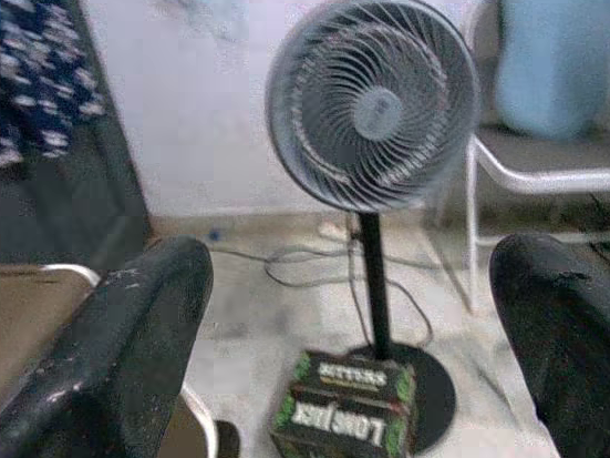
How far is the spot at <69, 92> away from the standing fan at <369, 107>? 730 mm
Could you check which is nearer to the camera, the standing fan at <369, 107> or the spot at <7, 160>? the standing fan at <369, 107>
In this image, which is closer: the spot at <370, 1> or the spot at <504, 69>? the spot at <370, 1>
Guess how far the spot at <357, 353> is from the lens. 1036 mm
Need depth of the spot at <323, 199> from the camera. 579 mm
